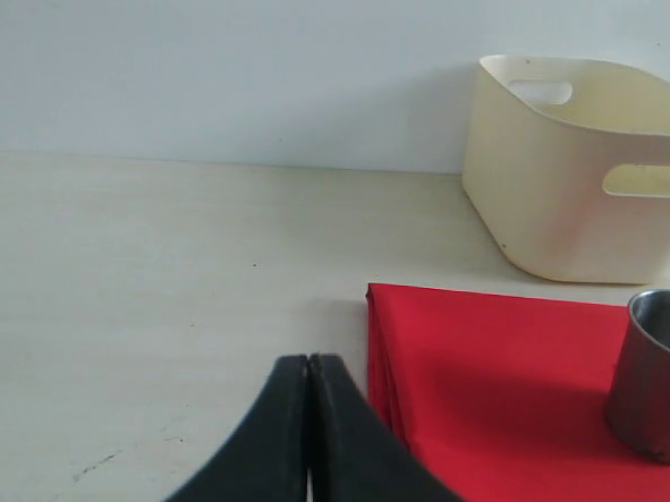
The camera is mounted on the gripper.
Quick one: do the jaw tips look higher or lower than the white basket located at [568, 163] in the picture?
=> In the picture, the jaw tips appear lower than the white basket located at [568, 163].
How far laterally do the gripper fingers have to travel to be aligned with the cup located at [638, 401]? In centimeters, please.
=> Around 17.9 centimeters right.
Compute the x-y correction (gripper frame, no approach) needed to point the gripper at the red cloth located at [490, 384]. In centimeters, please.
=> It's 11.4 centimeters right and 13.2 centimeters down.
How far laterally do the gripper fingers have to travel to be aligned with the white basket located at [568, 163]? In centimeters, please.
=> Around 20.1 centimeters right.
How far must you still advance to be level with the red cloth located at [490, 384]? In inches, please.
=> 7.7 inches.
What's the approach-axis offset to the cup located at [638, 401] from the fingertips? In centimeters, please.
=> Looks like 15.6 centimeters.
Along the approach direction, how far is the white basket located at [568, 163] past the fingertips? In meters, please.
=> 0.328 meters in the pointing direction.
